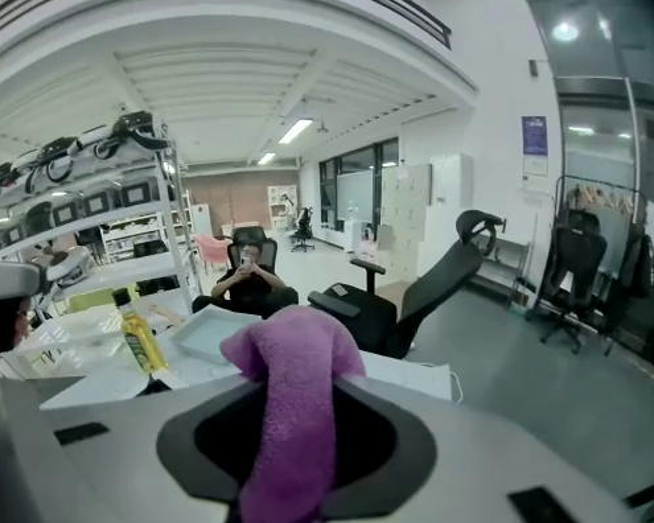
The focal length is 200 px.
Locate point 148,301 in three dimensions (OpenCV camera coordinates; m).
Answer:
(-1.565, 0.340, 1.331)

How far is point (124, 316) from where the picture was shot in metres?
0.257

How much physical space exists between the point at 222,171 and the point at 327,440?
609.8 centimetres

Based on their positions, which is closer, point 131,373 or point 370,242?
point 131,373

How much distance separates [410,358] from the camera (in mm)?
1438

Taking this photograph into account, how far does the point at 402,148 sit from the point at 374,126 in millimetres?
859

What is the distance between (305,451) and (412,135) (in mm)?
3860

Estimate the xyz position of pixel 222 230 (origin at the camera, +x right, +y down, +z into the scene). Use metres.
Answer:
(-2.979, -0.935, 5.247)

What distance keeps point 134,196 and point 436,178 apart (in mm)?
3205

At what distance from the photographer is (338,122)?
354.4 centimetres

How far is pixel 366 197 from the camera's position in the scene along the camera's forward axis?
14.980ft

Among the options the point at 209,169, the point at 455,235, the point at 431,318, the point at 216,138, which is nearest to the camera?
the point at 431,318

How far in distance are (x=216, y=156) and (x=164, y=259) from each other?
4.649m

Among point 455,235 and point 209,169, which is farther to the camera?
point 209,169

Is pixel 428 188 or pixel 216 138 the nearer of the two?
pixel 428 188

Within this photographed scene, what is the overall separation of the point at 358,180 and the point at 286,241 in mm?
2504

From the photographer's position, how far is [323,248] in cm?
529.6

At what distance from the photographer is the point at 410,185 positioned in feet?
9.125

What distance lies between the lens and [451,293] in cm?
65.3

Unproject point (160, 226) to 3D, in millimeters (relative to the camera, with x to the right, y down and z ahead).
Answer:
(-4834, -1121, 4661)

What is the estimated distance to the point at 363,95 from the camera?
2520 millimetres

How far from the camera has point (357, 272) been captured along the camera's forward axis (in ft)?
11.631

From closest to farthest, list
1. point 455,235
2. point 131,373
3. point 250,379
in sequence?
point 250,379
point 131,373
point 455,235
